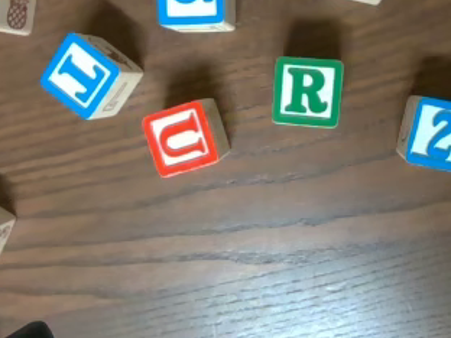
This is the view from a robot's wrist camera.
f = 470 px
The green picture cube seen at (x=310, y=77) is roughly 1 inch across.
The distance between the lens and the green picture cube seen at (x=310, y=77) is 8 inches.
